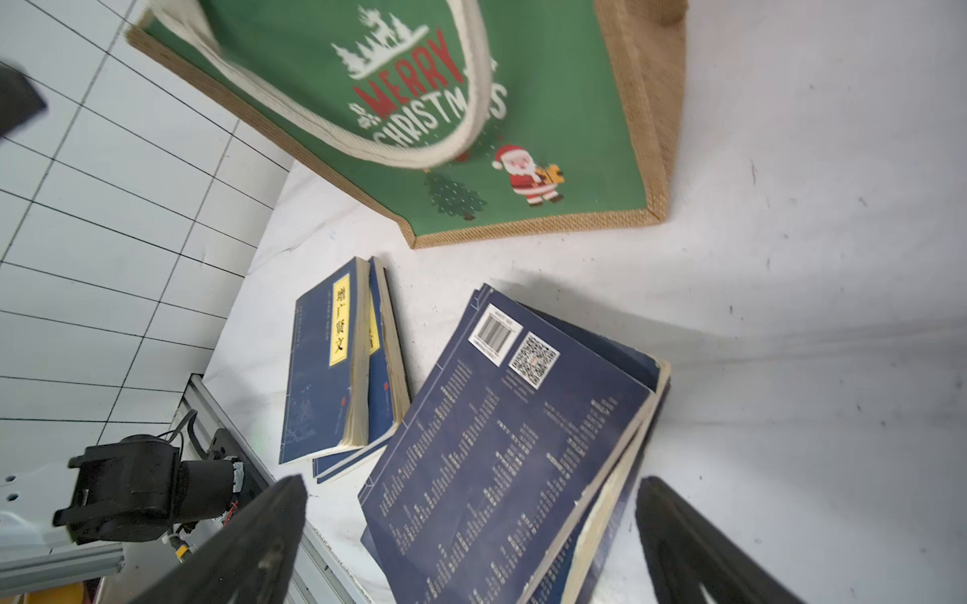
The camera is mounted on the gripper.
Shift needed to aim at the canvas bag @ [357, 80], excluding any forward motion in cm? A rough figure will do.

7 cm left, 11 cm up.

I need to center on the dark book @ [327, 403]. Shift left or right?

Left.

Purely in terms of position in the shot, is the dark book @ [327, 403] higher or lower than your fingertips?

Higher.

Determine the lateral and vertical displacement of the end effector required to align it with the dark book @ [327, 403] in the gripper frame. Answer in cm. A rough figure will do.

14 cm left, 14 cm down.

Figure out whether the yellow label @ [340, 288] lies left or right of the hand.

Left.

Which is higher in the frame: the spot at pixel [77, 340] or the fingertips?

The spot at pixel [77, 340].

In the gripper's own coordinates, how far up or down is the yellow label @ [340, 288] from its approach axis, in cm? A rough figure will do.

7 cm down.

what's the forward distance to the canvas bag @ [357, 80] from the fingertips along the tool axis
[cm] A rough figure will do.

Roughly 17 cm.

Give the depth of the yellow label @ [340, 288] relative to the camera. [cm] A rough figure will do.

Roughly 38 cm.

